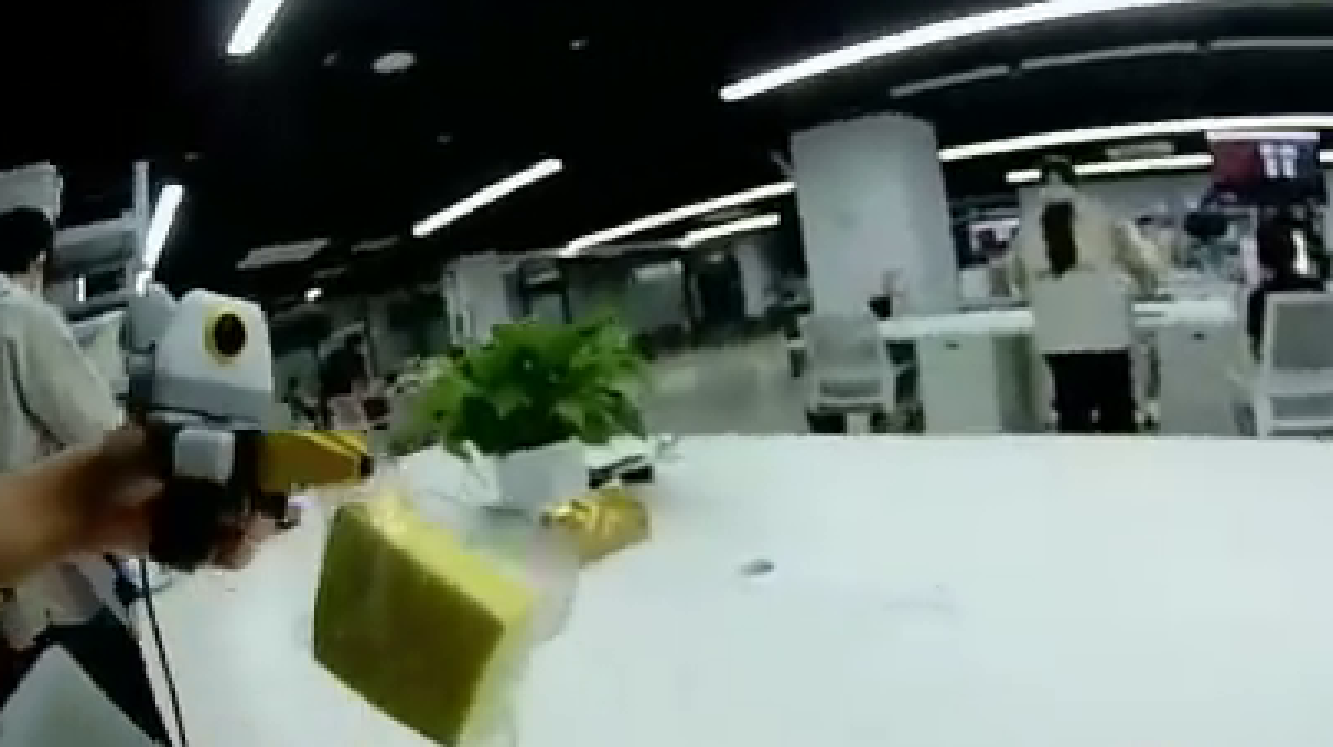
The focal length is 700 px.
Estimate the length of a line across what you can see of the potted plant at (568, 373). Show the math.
Physical size ≈ 29.0 cm
Opposite edges: (483, 459), (616, 326)
Apparent size = √((616 − 483)² + (459 − 326)²) = 188 px
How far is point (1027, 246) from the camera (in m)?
2.517
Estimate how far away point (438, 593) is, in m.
0.225
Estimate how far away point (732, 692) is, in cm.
52.5
